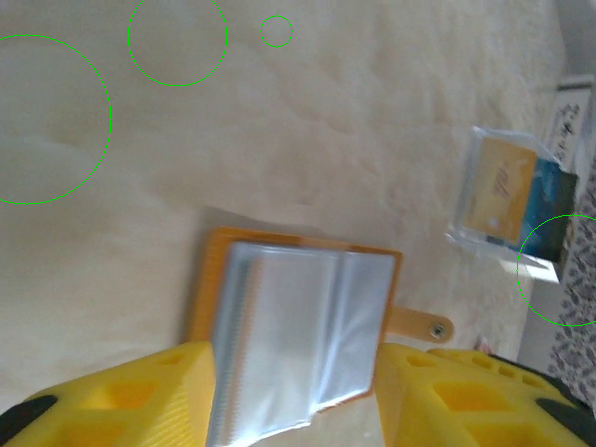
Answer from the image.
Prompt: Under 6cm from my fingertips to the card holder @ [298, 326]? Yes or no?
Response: No.

